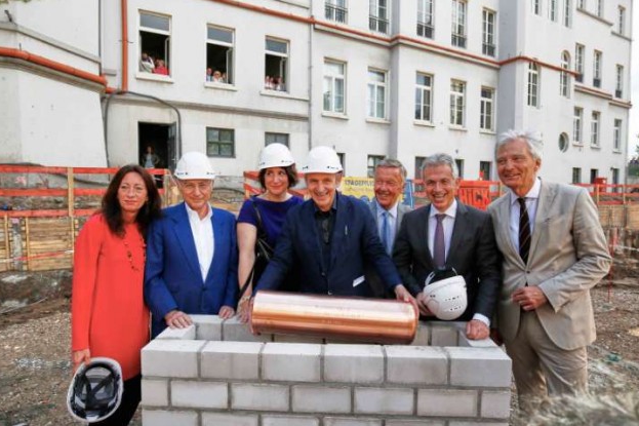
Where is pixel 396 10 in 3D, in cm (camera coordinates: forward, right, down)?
(1888, 345, -907)

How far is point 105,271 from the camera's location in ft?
8.22

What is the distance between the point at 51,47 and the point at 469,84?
18249 millimetres

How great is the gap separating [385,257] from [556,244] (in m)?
0.97

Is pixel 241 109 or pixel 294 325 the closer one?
pixel 294 325

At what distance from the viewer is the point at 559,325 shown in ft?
8.00

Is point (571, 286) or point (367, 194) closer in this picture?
point (571, 286)

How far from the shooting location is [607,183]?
26.9 m

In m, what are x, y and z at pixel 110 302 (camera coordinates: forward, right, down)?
(2.49, -1.24, 0.53)

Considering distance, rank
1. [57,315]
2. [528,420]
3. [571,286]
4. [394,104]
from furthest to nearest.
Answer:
1. [394,104]
2. [57,315]
3. [571,286]
4. [528,420]

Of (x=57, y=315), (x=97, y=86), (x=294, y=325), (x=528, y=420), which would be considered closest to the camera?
(x=528, y=420)

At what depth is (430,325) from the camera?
7.19 feet

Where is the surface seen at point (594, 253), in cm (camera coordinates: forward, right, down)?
(239, 154, 22)

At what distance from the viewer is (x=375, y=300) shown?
200 cm

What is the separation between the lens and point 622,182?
28.4 meters

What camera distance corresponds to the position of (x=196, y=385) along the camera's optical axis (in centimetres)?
177

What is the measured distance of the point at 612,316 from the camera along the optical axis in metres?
7.94

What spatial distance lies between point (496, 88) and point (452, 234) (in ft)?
75.4

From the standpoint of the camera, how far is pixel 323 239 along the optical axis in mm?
2443

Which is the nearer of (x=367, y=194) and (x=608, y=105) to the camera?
(x=367, y=194)

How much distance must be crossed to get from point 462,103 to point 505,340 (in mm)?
20874

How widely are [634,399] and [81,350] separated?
256 centimetres

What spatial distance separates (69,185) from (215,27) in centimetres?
962
